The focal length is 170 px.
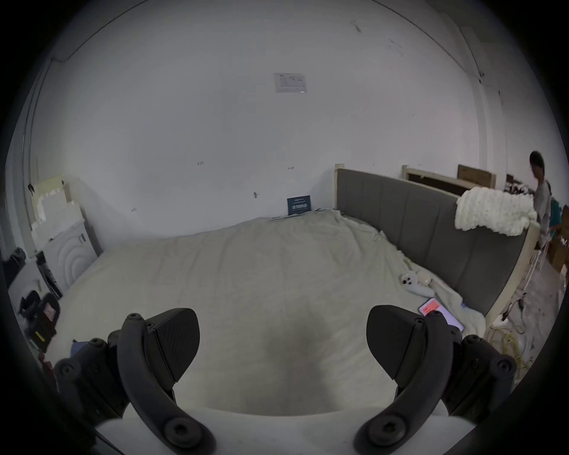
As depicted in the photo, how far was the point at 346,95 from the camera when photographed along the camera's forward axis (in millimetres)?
996

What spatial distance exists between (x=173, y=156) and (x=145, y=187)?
325 millimetres

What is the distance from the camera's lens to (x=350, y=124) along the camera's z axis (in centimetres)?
110.1

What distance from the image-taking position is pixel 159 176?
0.940 m

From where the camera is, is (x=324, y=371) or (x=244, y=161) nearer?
(x=324, y=371)

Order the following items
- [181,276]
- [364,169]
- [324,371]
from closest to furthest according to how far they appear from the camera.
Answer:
1. [324,371]
2. [181,276]
3. [364,169]

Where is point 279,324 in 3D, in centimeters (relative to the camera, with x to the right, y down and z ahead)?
(-1.6, 27.2, 42.7)

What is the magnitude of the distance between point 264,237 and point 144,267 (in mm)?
709

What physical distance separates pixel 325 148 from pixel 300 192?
385 mm

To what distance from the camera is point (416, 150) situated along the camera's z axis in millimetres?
1308

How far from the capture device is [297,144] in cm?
108.8

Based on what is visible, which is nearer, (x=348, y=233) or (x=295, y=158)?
(x=348, y=233)

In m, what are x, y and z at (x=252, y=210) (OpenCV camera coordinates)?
(-0.234, -0.129, 1.197)

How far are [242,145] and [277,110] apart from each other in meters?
0.345

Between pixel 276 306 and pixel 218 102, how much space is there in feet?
3.953

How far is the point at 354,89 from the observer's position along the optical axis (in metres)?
0.981

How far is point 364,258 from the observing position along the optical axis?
629mm

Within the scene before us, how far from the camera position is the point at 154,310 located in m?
0.449

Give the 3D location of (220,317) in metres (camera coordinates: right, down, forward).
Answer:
(-0.202, 0.277, 0.454)

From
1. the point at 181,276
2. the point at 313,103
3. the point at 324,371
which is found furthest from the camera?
the point at 313,103

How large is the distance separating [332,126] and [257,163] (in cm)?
63.5

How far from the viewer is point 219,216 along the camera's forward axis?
3.792ft

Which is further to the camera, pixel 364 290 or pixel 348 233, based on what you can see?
pixel 348 233
